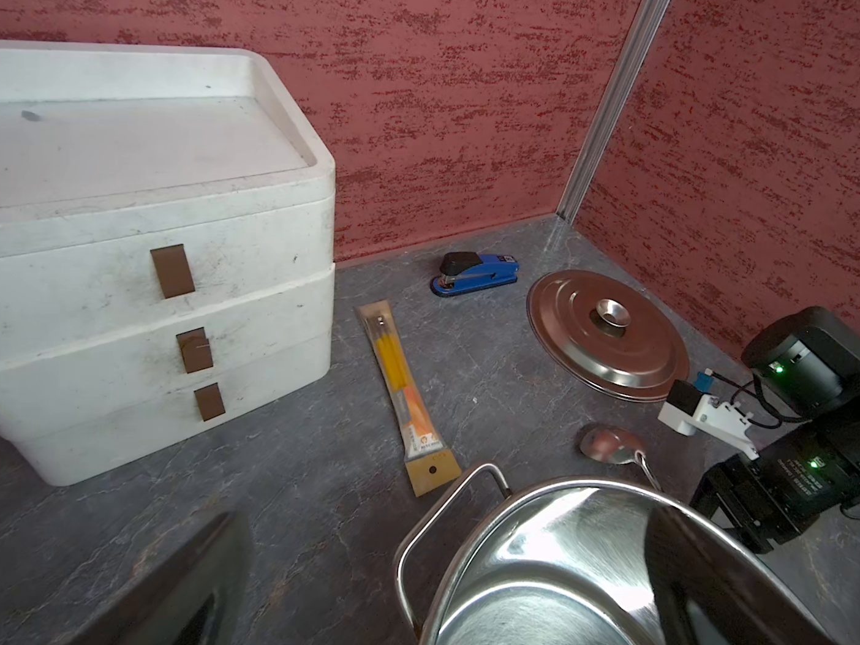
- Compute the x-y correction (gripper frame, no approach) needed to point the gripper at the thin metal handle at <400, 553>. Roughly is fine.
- Left 3 cm; down 13 cm
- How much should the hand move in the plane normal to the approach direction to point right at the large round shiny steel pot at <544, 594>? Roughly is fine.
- Right 9 cm; down 31 cm
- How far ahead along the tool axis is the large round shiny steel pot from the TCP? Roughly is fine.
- 16 cm
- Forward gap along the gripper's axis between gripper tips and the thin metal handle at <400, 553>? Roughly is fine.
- 8 cm
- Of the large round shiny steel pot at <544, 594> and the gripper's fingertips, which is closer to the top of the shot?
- The gripper's fingertips
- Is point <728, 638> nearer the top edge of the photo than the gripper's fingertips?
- No
